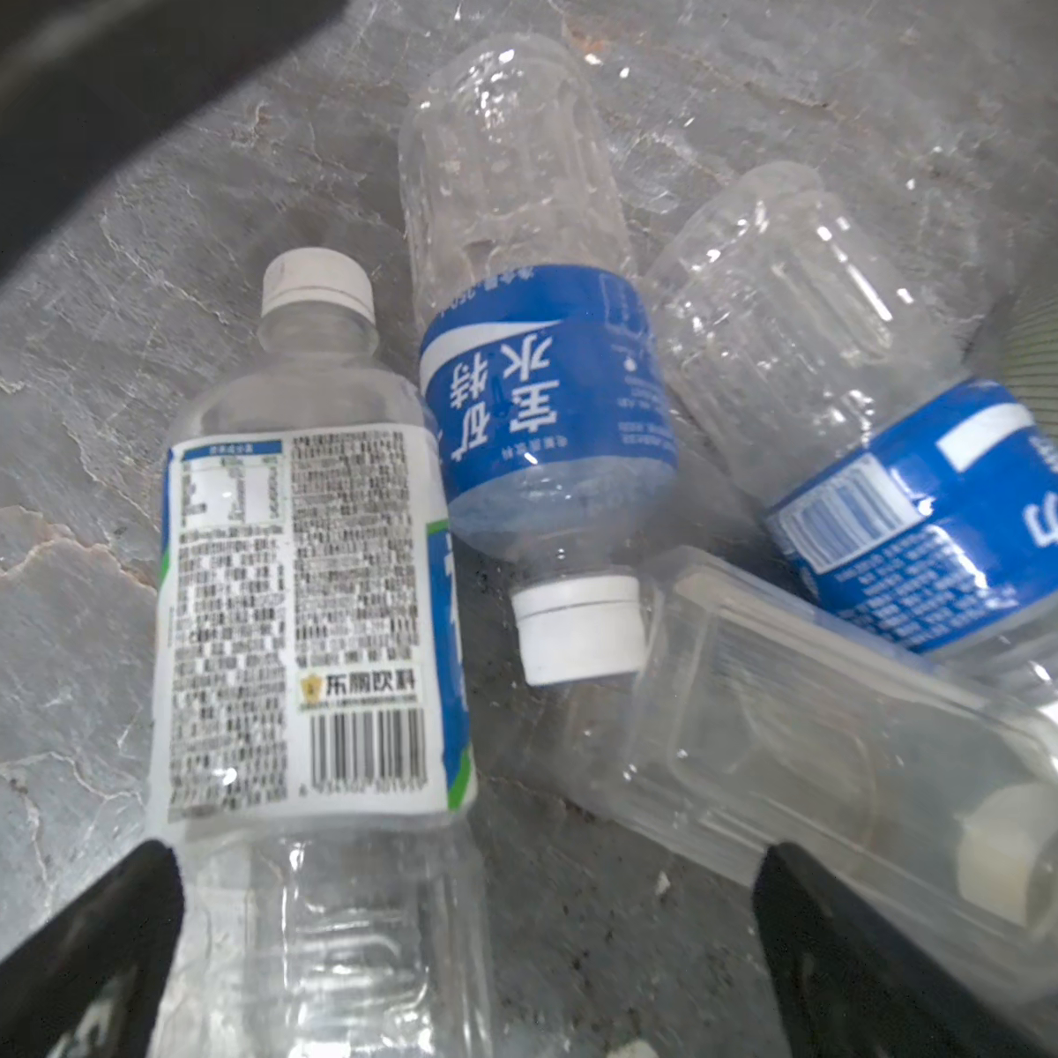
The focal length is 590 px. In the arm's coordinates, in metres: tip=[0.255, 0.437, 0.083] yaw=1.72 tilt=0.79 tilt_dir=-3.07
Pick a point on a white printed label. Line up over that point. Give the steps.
White printed label: pixel (294, 703)
Spot straight below the gripper: (459, 852)
Error right in the picture ~ -0.031 m
Error up in the picture ~ 0.024 m
Picture right, in the arm's axes = (cos(yaw), sin(yaw)) = (cos(1.72), sin(1.72)) = (-0.149, 0.989)
Picture up, in the arm's axes = (-sin(yaw), cos(yaw)) = (-0.989, -0.149)
Move = error right * picture right + error up * picture up = -0.031 * (-0.149, 0.989) + 0.024 * (-0.989, -0.149) = (-0.019, -0.034) m
Target = tip + move = (0.255, 0.437) + (-0.019, -0.034) = (0.236, 0.403) m
Length of the move = sqrt((-0.019)**2 + (-0.034)**2) = 0.039 m
Lined up already (within 0.02 m)? 0.039 >= 0.02, so no
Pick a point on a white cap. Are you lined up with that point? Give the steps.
White cap: pixel (577, 619)
Spot straight below the gripper: (459, 852)
Error right in the picture ~ 0.026 m
Error up in the picture ~ 0.042 m
Picture right, in the arm's axes = (cos(yaw), sin(yaw)) = (cos(1.72), sin(1.72)) = (-0.149, 0.989)
Picture up, in the arm's axes = (-sin(yaw), cos(yaw)) = (-0.989, -0.149)
Move = error right * picture right + error up * picture up = 0.026 * (-0.149, 0.989) + 0.042 * (-0.989, -0.149) = (-0.045, 0.019) m
Target = tip + move = (0.255, 0.437) + (-0.045, 0.019) = (0.210, 0.456) m
Length of the move = sqrt((-0.045)**2 + 0.019**2) = 0.049 m
Lined up (within 0.02 m)? 0.049 >= 0.02, so no
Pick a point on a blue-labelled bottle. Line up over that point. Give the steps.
Blue-labelled bottle: pixel (541, 380)
Spot straight below the gripper: (459, 852)
Error right in the picture ~ 0.017 m
Error up in the picture ~ 0.087 m
Picture right, in the arm's axes = (cos(yaw), sin(yaw)) = (cos(1.72), sin(1.72)) = (-0.149, 0.989)
Picture up, in the arm's axes = (-sin(yaw), cos(yaw)) = (-0.989, -0.149)
Move = error right * picture right + error up * picture up = 0.017 * (-0.149, 0.989) + 0.087 * (-0.989, -0.149) = (-0.089, 0.004) m
Target = tip + move = (0.255, 0.437) + (-0.089, 0.004) = (0.166, 0.441) m
Length of the move = sqrt((-0.089)**2 + 0.004**2) = 0.089 m
Lined up already (within 0.02 m)? 0.089 >= 0.02, so no
